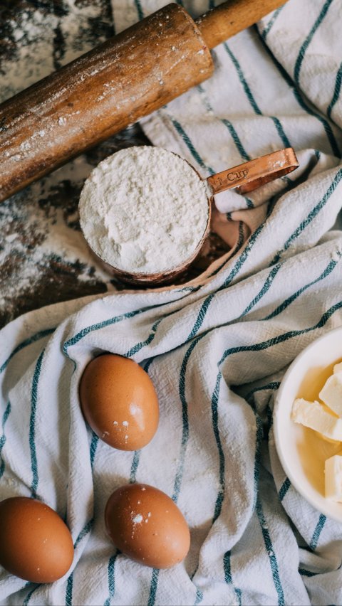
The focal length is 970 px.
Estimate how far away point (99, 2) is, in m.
0.606
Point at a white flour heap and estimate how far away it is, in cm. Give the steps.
Location: (144, 210)
Endpoints: (80, 205), (206, 215)
Size in the image = sqrt((206 - 80)**2 + (215 - 205)**2) = 126 px
Actual size ~ 7.1 cm
Depth = focal length * actual size / size in the image = 970 * 7.1 / 126 = 54.7 cm
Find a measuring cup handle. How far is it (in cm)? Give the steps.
Location: (254, 172)
Endpoints: (209, 187), (296, 158)
Size in the image = sqrt((296 - 209)**2 + (187 - 158)**2) = 92 px
Actual size ~ 5.1 cm
Depth = focal length * actual size / size in the image = 970 * 5.1 / 92 = 53.8 cm
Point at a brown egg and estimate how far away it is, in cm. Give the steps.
Location: (119, 402)
Endpoints: (99, 355), (140, 447)
Size in the image = sqrt((140 - 99)**2 + (447 - 355)**2) = 101 px
Actual size ~ 5.5 cm
Depth = focal length * actual size / size in the image = 970 * 5.5 / 101 = 52.8 cm
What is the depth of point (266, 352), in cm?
55.6
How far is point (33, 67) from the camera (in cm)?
60.3
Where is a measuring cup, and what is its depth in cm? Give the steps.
Location: (214, 185)
Endpoints: (124, 282), (293, 149)
Size in the image = sqrt((293 - 124)**2 + (282 - 149)**2) = 215 px
Actual size ~ 12.1 cm
Depth = focal length * actual size / size in the image = 970 * 12.1 / 215 = 54.6 cm
